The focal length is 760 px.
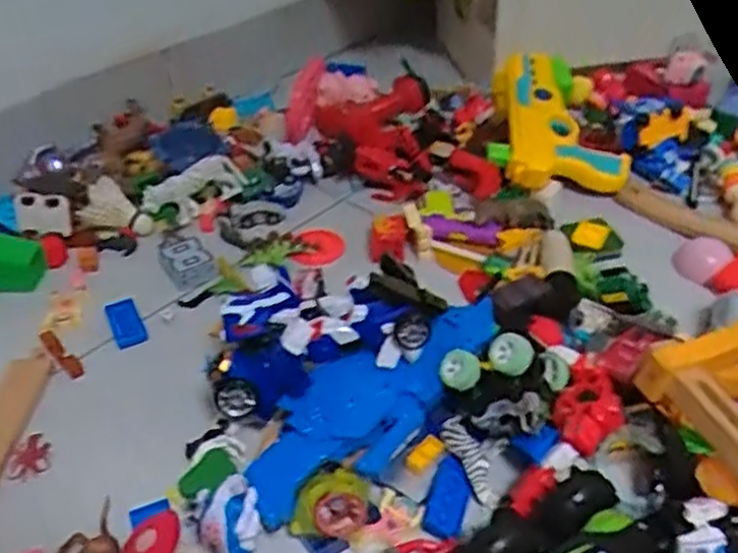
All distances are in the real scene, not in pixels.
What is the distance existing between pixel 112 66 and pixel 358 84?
1.235ft

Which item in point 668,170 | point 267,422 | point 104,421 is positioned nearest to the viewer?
point 267,422

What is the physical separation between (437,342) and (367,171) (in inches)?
15.63

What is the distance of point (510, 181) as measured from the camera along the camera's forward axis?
3.162 ft

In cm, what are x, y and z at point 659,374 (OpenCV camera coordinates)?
(21.3, 7.2, 55.9)

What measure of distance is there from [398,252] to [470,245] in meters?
0.087

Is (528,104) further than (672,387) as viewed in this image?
Yes

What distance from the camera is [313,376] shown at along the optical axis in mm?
638

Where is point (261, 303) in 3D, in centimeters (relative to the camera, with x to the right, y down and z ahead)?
(-9.5, 2.4, 67.7)

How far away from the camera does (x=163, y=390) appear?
77.2cm

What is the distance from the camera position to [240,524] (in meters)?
0.557

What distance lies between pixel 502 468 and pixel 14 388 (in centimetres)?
47.6

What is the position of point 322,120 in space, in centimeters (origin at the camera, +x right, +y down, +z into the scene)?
(-7.1, -23.9, 117.1)

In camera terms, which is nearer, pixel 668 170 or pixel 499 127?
pixel 668 170

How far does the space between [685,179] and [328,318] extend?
0.582m

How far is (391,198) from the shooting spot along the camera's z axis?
3.371 feet

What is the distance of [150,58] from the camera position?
121.7 centimetres

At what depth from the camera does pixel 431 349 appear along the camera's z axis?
65.5 centimetres

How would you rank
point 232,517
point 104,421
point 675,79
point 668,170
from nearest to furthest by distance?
1. point 232,517
2. point 104,421
3. point 668,170
4. point 675,79

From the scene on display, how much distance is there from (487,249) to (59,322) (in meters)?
0.483

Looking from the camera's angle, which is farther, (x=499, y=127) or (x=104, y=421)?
(x=499, y=127)

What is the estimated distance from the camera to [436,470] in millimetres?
627

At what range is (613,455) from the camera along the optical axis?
0.633 m
